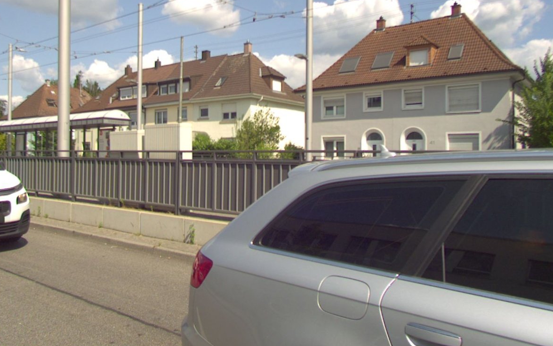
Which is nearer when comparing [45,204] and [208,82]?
[45,204]

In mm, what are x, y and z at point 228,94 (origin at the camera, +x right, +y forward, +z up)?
(-4115, 38919, 6338)

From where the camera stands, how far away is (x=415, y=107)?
1229 inches

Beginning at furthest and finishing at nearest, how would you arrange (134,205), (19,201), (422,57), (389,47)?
1. (389,47)
2. (422,57)
3. (134,205)
4. (19,201)

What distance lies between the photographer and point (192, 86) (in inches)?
1693

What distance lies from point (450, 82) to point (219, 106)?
59.6ft

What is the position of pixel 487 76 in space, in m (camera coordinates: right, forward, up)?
(11.92, 28.84, 5.41)

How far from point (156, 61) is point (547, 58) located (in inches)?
1476

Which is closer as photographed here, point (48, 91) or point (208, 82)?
point (208, 82)

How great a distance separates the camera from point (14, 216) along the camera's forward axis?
21.1 ft

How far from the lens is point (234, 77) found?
41580 mm

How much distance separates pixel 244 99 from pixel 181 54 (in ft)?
20.4

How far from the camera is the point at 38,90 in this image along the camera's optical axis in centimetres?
6137

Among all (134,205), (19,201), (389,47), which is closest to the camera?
(19,201)

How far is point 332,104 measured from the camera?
113ft

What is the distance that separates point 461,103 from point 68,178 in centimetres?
2634

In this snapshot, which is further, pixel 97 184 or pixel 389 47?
pixel 389 47

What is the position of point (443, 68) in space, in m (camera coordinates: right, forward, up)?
(10.13, 30.60, 6.30)

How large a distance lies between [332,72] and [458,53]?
8.49 meters

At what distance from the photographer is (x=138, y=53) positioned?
23.0 meters

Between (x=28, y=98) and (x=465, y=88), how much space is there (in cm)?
5557

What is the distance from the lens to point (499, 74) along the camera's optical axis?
92.7ft

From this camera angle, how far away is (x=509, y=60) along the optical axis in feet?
104
